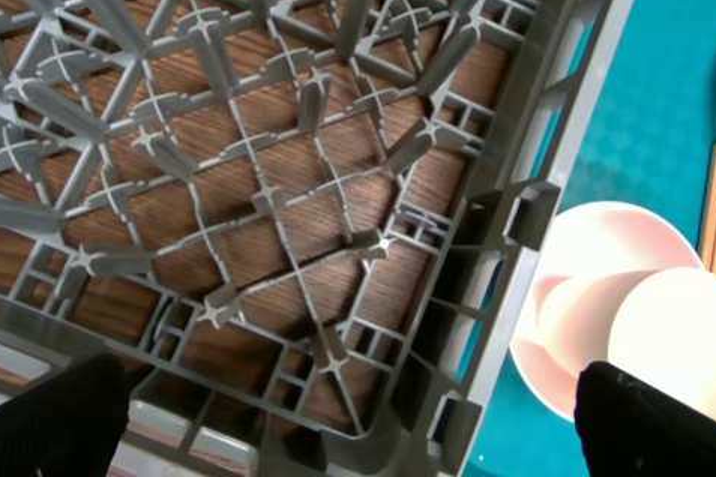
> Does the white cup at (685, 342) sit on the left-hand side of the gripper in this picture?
no
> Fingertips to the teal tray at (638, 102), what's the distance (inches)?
12 inches
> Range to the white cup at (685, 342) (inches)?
9 inches
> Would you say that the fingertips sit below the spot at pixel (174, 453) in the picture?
no
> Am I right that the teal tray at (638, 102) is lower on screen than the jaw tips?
no
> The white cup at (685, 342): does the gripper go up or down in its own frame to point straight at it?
down
